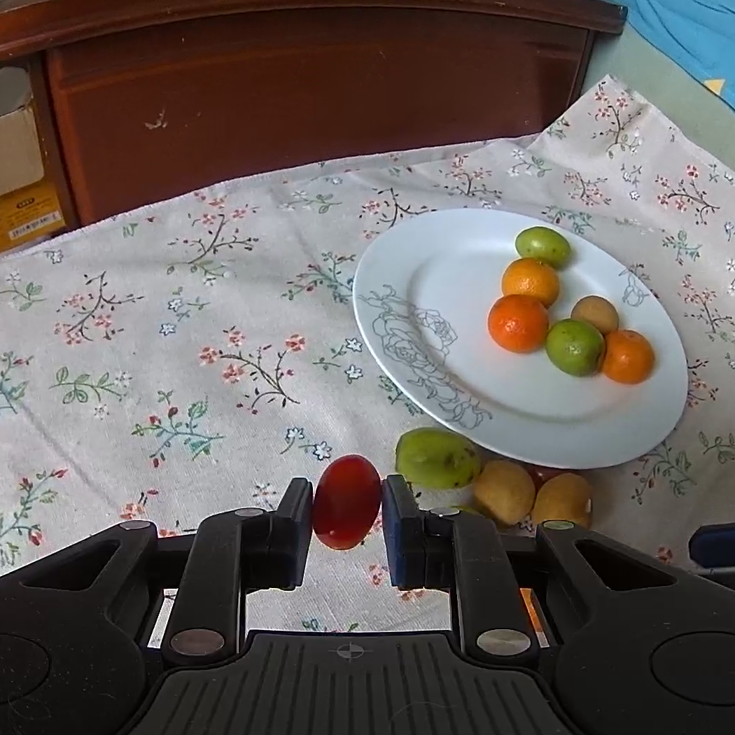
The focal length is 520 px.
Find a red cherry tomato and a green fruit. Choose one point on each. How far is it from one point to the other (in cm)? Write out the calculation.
Red cherry tomato: pixel (348, 491), depth ≈ 14.8 cm
Green fruit: pixel (438, 460), depth ≈ 21.2 cm
Offset in the image plane ≈ 3.7 cm
Depth offset = 21.2 - 14.8 = 6.4 cm
Straight-line distance = sqrt(offset in the image plane^2 + depth offset^2) = sqrt(3.7^2 + 6.4^2) = 7.4 cm
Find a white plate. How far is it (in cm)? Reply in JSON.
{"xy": [426, 283], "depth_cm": 30.6}
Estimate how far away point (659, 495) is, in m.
0.231
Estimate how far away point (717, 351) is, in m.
0.298
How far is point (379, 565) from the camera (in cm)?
20.4
